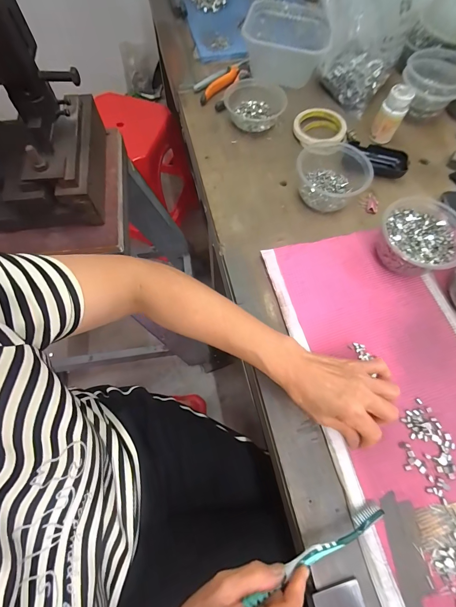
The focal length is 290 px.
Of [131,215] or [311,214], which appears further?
[131,215]

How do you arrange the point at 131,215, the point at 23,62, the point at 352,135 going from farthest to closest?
the point at 131,215
the point at 352,135
the point at 23,62

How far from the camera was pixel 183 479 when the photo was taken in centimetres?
50.1

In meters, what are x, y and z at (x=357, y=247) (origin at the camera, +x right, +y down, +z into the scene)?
(0.199, -0.085, 0.446)

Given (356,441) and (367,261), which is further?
(367,261)

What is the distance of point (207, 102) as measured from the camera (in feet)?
1.921

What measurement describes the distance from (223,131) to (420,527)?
0.662 meters

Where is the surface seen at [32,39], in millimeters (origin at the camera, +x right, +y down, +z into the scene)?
(-258, -349, 385)

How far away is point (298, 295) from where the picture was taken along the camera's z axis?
419 mm

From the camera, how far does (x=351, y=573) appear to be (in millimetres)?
306

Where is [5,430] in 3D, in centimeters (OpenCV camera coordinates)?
(-15.3, 8.7, 20.0)

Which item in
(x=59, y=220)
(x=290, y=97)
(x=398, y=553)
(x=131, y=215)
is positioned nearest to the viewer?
(x=398, y=553)

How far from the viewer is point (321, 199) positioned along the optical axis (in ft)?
1.569

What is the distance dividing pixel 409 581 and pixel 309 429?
0.164 meters

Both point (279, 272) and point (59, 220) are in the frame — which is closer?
point (279, 272)

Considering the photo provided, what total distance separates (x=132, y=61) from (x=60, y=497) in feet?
5.303

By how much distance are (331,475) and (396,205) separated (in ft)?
1.209

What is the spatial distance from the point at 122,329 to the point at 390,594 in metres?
1.026

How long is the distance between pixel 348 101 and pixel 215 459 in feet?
2.421

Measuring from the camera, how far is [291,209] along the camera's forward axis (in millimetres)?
497

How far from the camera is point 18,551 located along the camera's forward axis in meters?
0.202

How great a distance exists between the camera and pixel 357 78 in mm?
554

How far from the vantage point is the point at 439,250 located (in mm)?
404
